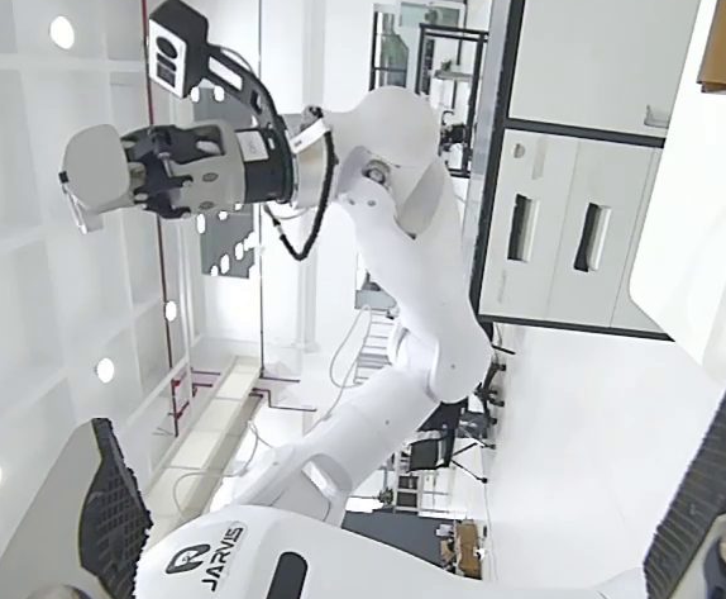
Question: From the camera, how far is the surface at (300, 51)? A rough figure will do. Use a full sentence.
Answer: From where the picture was taken, the surface at (300, 51) is about 22ft away.

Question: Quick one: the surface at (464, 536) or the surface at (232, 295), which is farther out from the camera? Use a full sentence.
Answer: Comparing how far the surface at (232, 295) and the surface at (464, 536) are from the camera, the farther is the surface at (232, 295).

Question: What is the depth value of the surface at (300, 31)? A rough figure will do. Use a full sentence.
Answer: The distance between the lens and the surface at (300, 31) is 22ft.

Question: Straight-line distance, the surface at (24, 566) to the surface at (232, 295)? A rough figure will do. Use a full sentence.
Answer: In the real scene, the surface at (24, 566) and the surface at (232, 295) are separated by 23ft, point to point.

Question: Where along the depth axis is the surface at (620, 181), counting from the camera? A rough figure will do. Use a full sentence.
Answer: Seen from the camera, the surface at (620, 181) lies at a depth of 4ft.

